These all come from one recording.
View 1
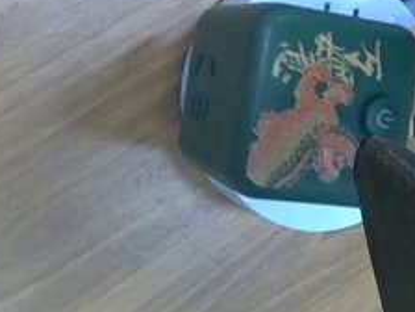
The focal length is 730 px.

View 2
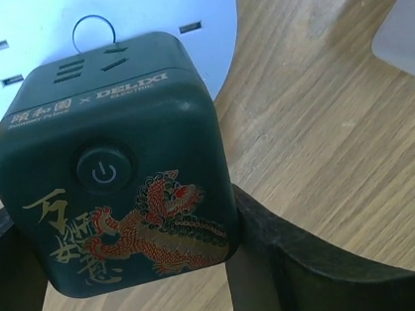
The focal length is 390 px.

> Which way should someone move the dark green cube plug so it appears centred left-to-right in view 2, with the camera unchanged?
right
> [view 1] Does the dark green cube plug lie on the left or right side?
right
